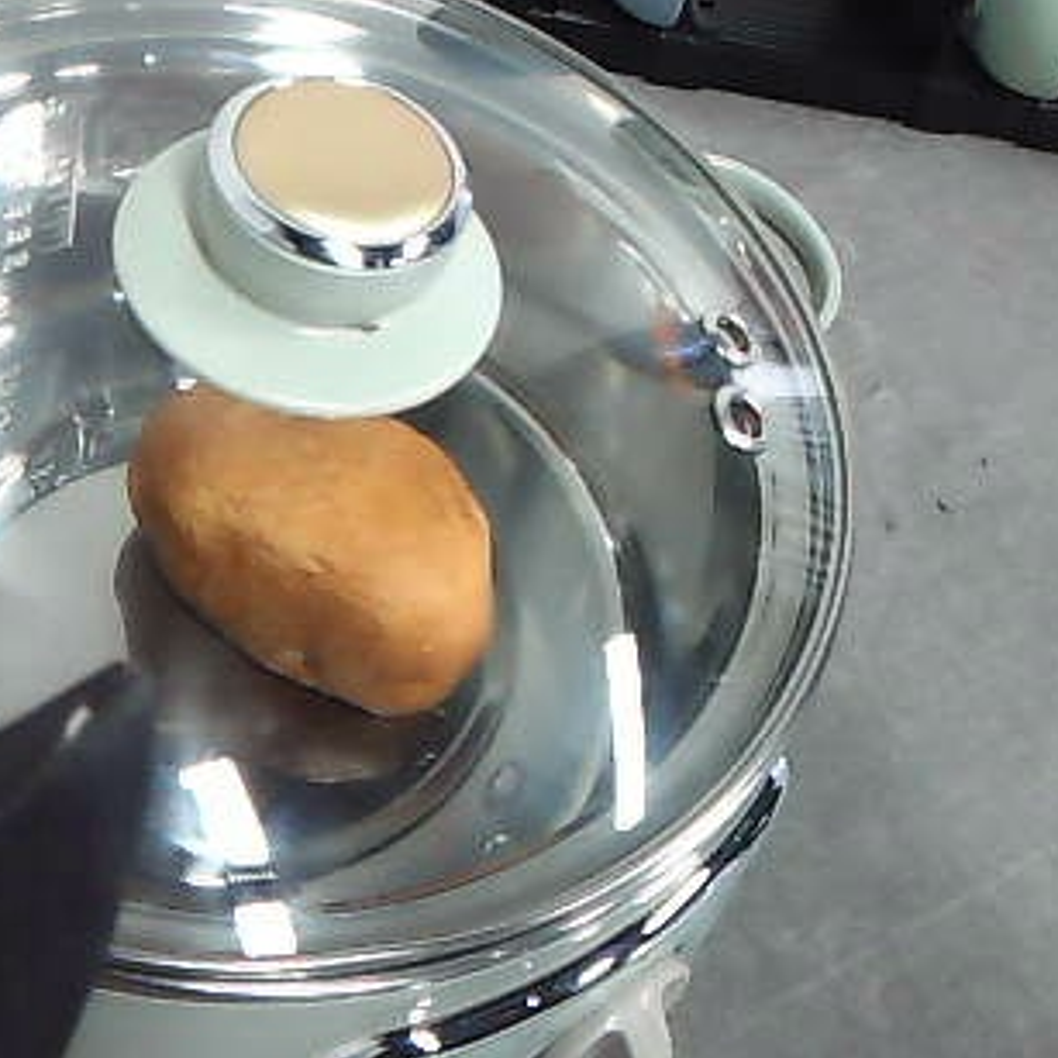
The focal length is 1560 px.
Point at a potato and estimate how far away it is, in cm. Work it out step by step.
Pixel: (329, 542)
Edges: (132, 463), (492, 611)
Size in the image = √((492 - 132)² + (611 - 463)²) = 389 px
Actual size ≈ 8.8 cm
Distance = focal length · actual size / size in the image = 1560 · 8.8 / 389 = 35.3 cm
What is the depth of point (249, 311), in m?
0.275
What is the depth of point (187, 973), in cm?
23.1
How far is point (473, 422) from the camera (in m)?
0.425
